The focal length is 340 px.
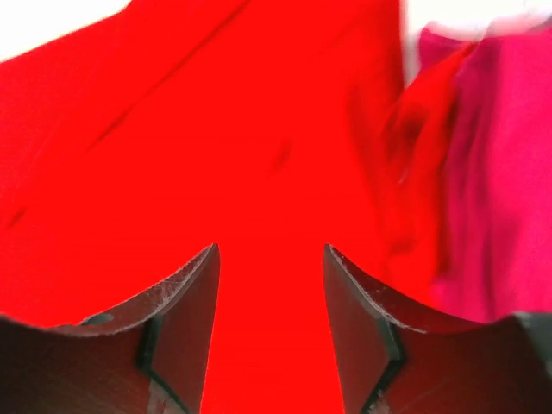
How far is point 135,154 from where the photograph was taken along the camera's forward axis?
9.41 inches

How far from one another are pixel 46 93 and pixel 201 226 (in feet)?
0.472

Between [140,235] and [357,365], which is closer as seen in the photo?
[357,365]

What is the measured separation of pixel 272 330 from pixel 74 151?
0.639 feet

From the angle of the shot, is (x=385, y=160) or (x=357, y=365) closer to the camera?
(x=357, y=365)

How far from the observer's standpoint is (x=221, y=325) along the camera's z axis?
254 mm

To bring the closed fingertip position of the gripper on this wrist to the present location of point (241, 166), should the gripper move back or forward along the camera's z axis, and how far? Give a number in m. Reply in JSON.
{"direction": "forward", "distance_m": 0.091}

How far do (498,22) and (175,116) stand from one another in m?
0.230

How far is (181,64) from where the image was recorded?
23.3 cm

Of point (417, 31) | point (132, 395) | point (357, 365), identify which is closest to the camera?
point (132, 395)

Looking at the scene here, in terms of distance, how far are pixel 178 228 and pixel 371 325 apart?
194 millimetres

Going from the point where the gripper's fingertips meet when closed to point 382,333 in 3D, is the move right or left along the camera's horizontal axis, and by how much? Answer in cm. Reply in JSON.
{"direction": "right", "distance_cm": 2.3}

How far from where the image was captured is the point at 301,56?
9.04 inches

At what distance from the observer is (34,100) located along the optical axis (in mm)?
236

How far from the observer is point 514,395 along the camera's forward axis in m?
0.035

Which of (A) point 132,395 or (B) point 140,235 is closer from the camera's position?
(A) point 132,395

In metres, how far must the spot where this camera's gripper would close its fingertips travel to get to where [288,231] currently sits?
0.096

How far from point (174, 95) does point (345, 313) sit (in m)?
0.196

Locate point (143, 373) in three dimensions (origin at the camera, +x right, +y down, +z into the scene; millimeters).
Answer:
(-25, 31, 63)

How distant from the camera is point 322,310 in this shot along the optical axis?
0.826 ft

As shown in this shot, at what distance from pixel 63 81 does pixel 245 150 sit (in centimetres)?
13.7

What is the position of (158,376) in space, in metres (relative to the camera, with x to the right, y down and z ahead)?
(-0.024, 0.035, 0.070)

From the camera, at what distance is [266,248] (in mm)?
246

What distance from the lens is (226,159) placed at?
0.784ft

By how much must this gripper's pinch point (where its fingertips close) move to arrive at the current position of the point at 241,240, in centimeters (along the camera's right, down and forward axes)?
(-2.2, 0.3, 9.6)

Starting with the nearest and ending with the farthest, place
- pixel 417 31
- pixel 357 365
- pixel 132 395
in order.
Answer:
pixel 132 395 < pixel 357 365 < pixel 417 31

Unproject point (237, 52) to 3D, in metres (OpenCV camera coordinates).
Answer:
(-0.025, -0.107, 0.231)
